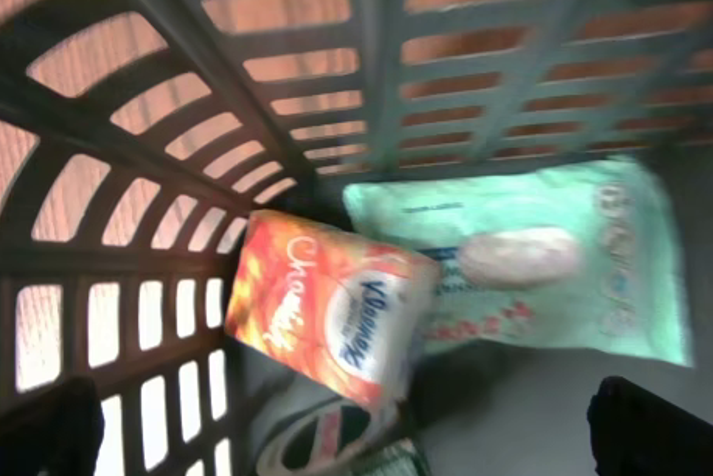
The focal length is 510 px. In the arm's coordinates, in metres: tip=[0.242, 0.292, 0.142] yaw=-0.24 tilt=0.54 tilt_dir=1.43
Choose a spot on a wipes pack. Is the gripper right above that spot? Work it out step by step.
Wipes pack: at (552, 245)
Spot straight below the gripper: (349, 348)
Error right in the image ≈ 0.075 m
Error up in the image ≈ 0.036 m
Image right, in the arm's axes = (cos(yaw), sin(yaw)) = (cos(-0.24), sin(-0.24)) = (0.971, -0.238)
Image up, in the arm's axes = (-sin(yaw), cos(yaw)) = (0.238, 0.971)
Move = error right · image right + error up · image up = 0.075 · (0.971, -0.238) + 0.036 · (0.238, 0.971) = (0.081, 0.017) m
Goal = tip + move = (0.242, 0.292) + (0.081, 0.017) = (0.323, 0.309) m
Distance to move = √(0.081² + 0.017²) = 0.083 m
Lined up (within 0.02 m)? 0.083 ≥ 0.02, so no
